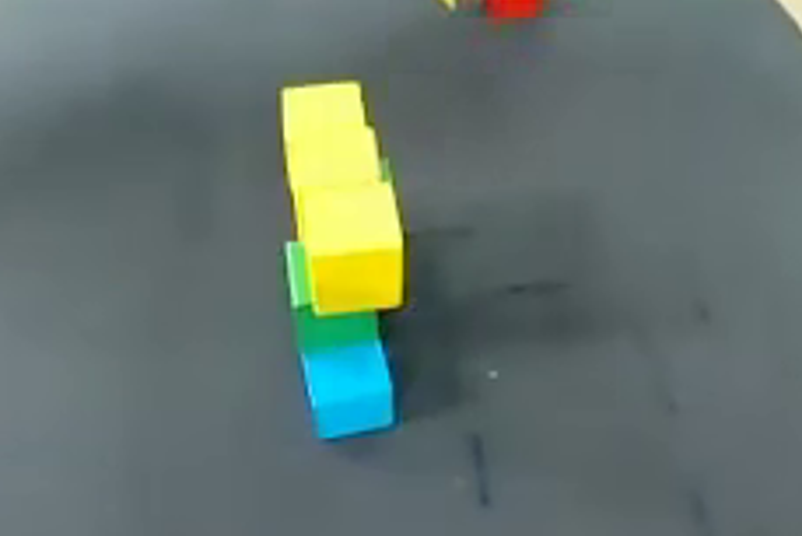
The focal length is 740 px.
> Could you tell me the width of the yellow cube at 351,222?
Approximately 0.029 m.
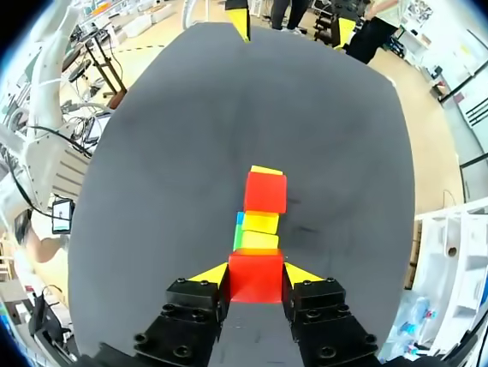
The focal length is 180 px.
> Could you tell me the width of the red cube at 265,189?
Approximately 0.031 m.
